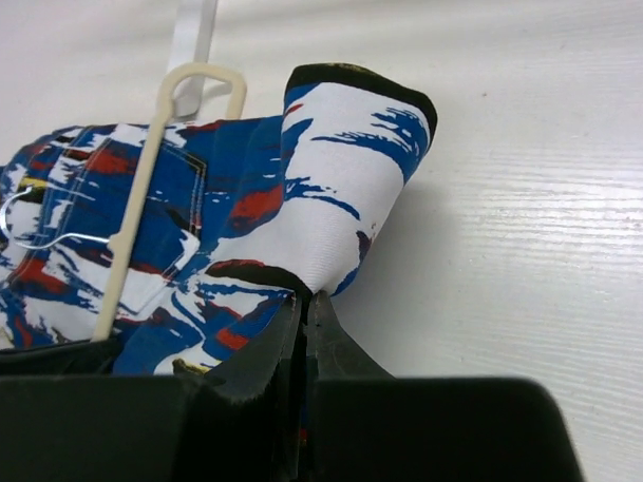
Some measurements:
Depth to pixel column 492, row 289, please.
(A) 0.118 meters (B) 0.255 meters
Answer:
(B)
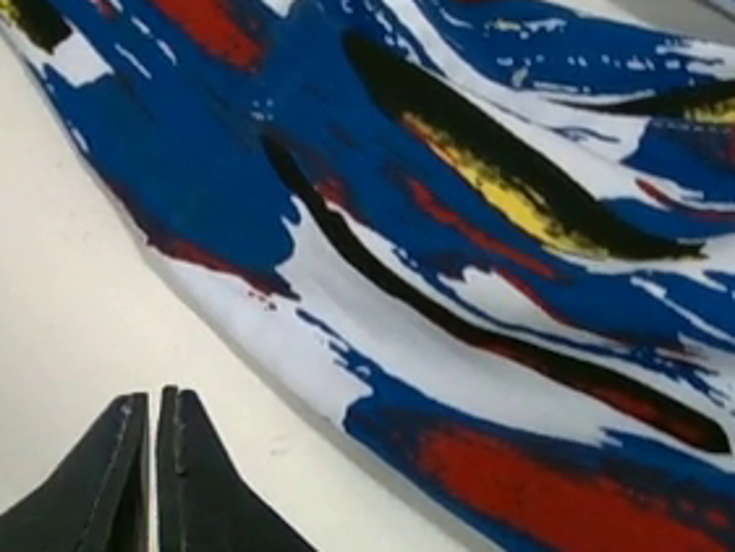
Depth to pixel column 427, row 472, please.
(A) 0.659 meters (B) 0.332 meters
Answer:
(B)
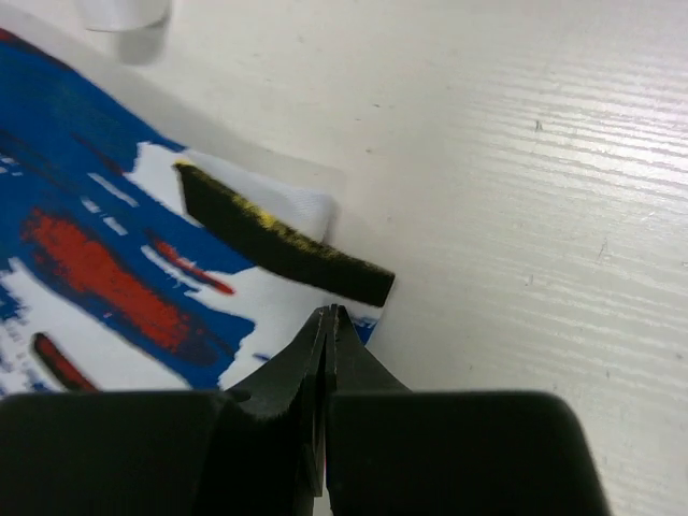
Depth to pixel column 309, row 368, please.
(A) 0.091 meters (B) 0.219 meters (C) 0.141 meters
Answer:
(A)
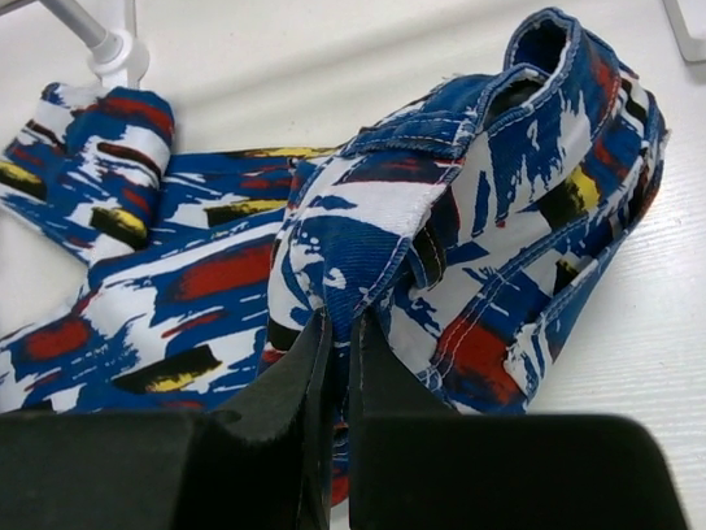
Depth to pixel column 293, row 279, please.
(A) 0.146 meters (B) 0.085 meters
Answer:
(A)
